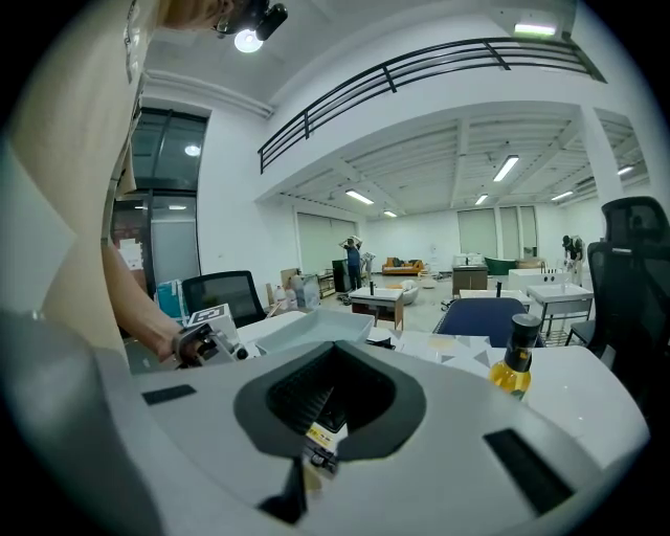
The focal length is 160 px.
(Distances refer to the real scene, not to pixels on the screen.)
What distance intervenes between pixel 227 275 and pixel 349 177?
2.596 metres

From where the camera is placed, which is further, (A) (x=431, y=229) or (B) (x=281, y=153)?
(A) (x=431, y=229)

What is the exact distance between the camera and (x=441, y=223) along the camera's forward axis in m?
4.622

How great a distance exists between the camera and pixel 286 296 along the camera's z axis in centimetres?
310.0

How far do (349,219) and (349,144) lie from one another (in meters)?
3.481

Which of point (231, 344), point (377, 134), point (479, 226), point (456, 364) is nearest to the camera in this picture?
point (231, 344)

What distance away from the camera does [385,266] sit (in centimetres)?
533.2

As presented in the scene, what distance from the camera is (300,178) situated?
2.361 metres

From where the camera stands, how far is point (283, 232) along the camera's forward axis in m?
3.416

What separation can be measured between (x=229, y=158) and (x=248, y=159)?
0.401 meters

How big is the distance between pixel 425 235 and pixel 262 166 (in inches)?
202.91

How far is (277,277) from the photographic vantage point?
3308 mm

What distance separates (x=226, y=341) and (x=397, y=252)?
5725 millimetres

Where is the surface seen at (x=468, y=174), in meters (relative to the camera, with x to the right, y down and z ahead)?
(2.644, -1.827, 2.337)

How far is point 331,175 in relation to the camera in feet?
8.930

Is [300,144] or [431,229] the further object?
[431,229]

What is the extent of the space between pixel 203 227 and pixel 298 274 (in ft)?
7.225

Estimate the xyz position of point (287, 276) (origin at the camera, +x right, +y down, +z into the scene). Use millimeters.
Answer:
(-1092, 250, 3472)

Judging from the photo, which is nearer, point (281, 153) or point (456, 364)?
point (456, 364)

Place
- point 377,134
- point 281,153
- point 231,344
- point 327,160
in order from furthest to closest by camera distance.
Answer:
1. point 281,153
2. point 327,160
3. point 377,134
4. point 231,344

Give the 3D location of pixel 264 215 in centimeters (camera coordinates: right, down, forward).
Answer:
(-149.4, -106.1, 306.2)

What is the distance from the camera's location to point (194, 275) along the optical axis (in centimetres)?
225.4

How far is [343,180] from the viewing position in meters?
2.975
